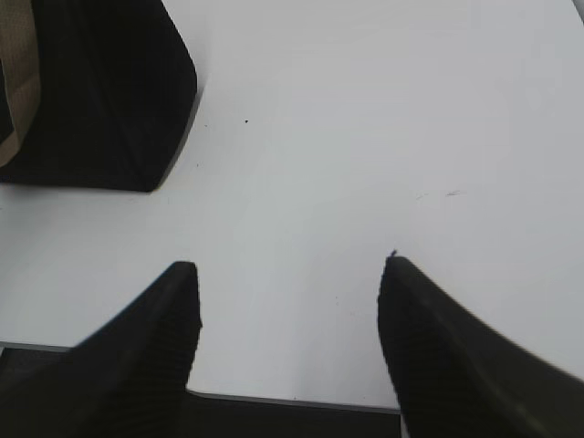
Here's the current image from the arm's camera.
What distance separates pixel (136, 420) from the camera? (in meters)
About 0.075 m from the camera.
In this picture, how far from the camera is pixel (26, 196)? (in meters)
Looks like 0.445 m.
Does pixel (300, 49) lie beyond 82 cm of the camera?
no
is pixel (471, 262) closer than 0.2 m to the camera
no
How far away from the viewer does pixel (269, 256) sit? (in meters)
Pixel (269, 256) sits about 0.388 m away.
